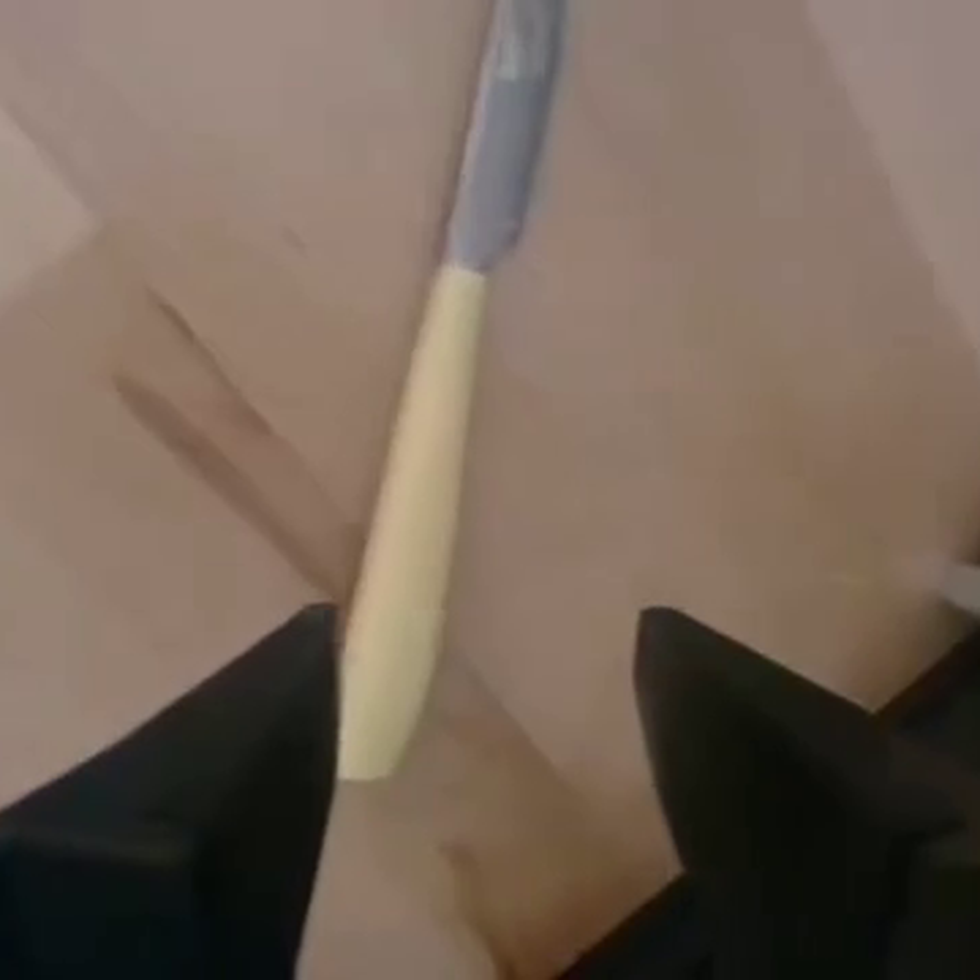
Distance from the claw tips to the cream handle @ [406, 548] is estimated at 84 mm.
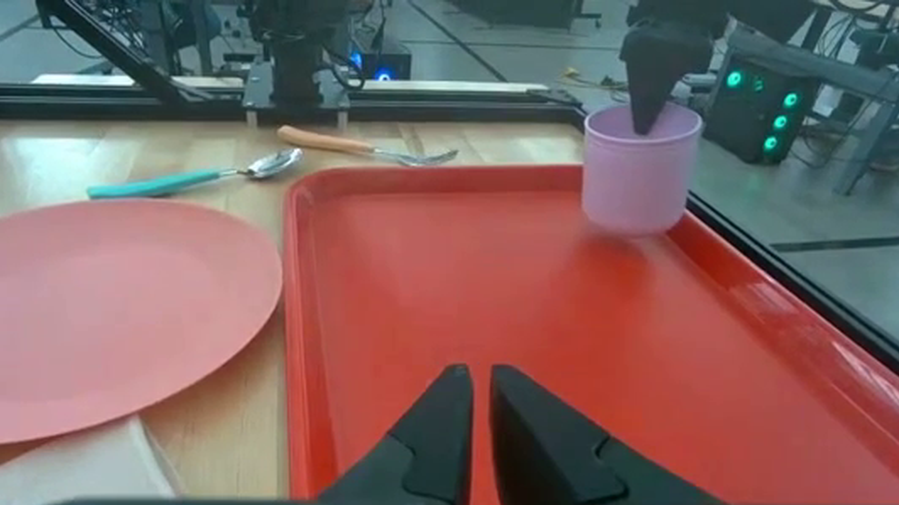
Distance from the claw tips to the tray @ [561, 340] is estimated at 261 mm.
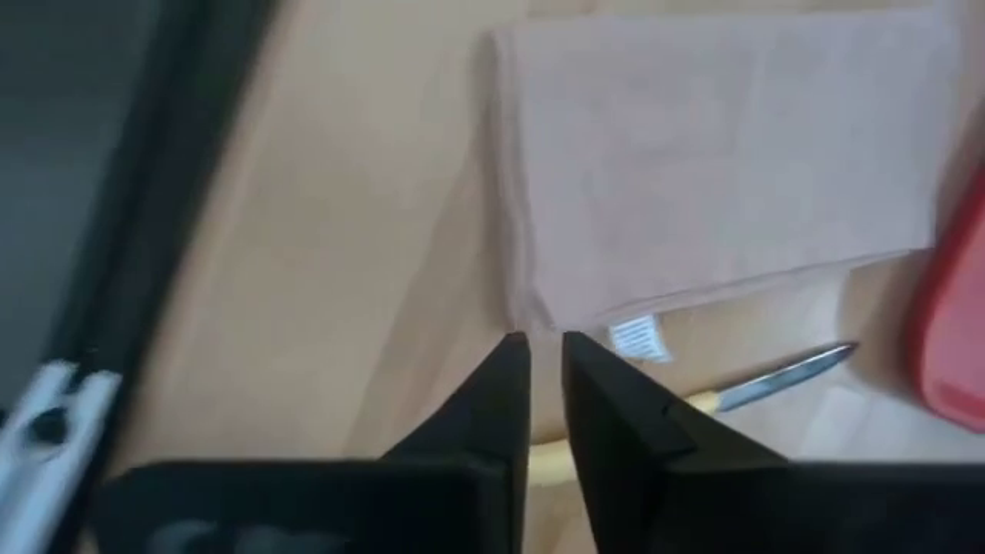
Distance from the claw tips to the napkin @ [708, 170] is estimated at 143 mm.
